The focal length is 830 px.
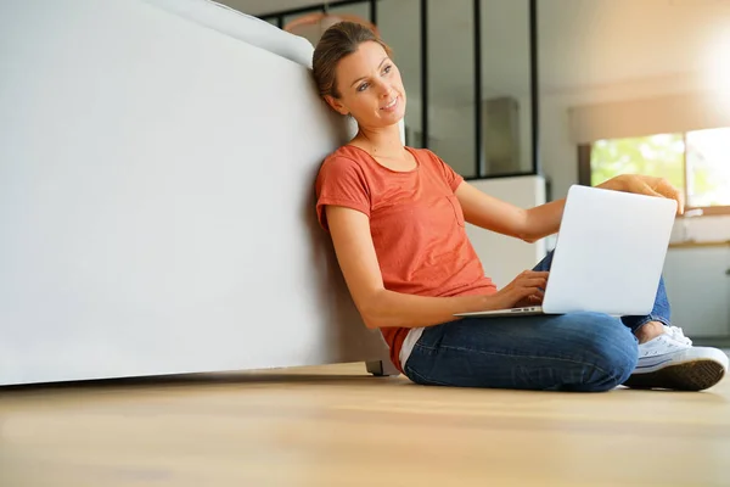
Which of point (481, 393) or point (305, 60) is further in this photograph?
point (305, 60)

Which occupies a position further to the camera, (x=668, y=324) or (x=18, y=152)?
(x=668, y=324)

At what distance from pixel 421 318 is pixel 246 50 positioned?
65cm

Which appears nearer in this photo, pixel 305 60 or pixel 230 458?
pixel 230 458

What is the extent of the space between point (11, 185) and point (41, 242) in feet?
0.32

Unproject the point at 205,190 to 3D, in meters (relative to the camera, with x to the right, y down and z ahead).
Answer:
(-0.30, -0.10, 1.56)

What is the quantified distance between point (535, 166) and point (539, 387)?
2.86 metres

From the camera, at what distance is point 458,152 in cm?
671

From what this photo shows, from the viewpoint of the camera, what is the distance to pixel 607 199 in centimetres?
146

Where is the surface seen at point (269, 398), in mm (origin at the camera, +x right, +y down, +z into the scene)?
(-156, 254, 1353)

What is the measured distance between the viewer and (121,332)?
4.63 feet

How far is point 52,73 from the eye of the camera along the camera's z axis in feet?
4.35

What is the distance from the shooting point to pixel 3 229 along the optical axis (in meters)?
1.26

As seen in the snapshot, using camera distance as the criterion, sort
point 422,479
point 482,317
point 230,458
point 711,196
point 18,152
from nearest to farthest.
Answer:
point 422,479 → point 230,458 → point 18,152 → point 482,317 → point 711,196

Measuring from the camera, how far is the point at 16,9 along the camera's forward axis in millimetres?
1295

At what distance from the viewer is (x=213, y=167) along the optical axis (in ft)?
5.19

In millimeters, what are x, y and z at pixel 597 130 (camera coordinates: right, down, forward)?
(2102, -1015, 7461)

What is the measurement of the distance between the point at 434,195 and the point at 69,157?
787 mm

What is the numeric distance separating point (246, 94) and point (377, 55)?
32 centimetres

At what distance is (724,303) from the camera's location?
221 inches

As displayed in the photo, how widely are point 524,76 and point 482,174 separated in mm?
2836

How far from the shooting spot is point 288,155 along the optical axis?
1.75 m

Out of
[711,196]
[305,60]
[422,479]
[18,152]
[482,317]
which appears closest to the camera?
[422,479]
